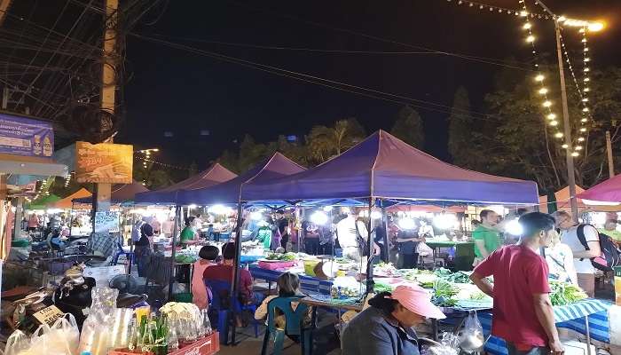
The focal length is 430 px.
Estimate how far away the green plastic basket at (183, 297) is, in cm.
744.9
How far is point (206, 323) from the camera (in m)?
3.113
